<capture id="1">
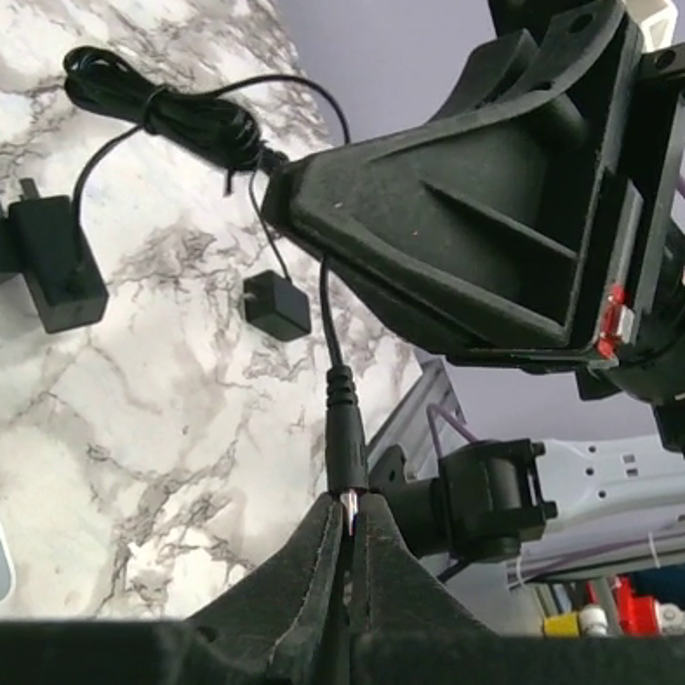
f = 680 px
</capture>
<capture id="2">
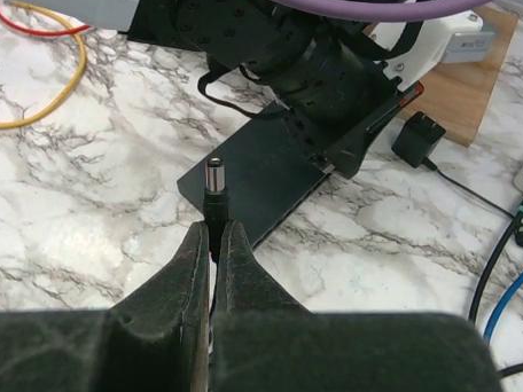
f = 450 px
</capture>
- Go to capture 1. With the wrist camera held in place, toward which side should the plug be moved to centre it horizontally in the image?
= right
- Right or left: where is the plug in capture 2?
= right
